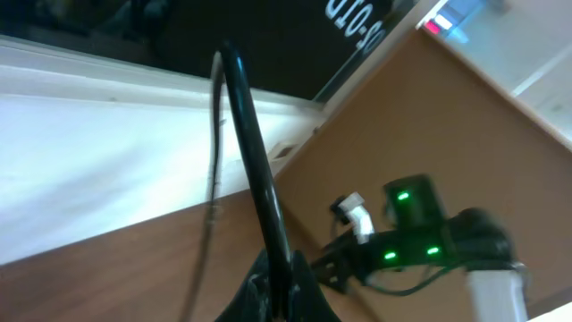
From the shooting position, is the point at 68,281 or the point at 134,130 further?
the point at 68,281

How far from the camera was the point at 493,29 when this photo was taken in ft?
4.793

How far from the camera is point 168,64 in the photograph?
0.449m

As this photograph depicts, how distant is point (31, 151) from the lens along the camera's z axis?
1.179 feet

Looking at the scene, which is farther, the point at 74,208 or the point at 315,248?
the point at 315,248

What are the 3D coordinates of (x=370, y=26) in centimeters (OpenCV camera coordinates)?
(23.2, -37.5, 80.1)

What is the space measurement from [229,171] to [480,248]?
0.631m

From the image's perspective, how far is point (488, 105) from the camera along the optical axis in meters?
0.795

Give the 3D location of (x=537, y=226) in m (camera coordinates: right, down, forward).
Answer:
(0.676, 0.176, 0.774)

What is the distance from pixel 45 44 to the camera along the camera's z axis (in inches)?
12.27

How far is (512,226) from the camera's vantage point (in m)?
0.801

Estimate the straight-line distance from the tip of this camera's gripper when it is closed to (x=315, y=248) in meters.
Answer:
1.038

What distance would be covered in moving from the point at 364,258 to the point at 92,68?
1.439 ft

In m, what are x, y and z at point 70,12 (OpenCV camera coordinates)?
(-0.233, -0.159, 0.308)

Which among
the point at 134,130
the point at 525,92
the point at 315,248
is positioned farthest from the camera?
the point at 525,92

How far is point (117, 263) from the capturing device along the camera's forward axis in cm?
59.4

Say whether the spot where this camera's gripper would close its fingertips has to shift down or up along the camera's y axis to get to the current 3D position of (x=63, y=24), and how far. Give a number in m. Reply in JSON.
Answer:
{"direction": "up", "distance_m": 0.182}

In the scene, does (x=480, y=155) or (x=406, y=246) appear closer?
(x=406, y=246)

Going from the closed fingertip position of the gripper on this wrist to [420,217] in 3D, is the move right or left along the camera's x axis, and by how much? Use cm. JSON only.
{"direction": "right", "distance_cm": 18.1}

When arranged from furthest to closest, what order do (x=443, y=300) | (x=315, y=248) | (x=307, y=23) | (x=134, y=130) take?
(x=315, y=248), (x=443, y=300), (x=307, y=23), (x=134, y=130)

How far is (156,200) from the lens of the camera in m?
0.676

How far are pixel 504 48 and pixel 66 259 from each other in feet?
6.300

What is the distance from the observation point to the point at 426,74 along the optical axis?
2.832ft

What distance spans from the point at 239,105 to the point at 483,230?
15.10 inches

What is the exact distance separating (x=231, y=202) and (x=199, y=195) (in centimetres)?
17.0

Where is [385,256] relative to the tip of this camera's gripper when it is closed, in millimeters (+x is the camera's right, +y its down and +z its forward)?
(141, 101, 316)

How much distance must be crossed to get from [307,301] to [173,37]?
449 mm
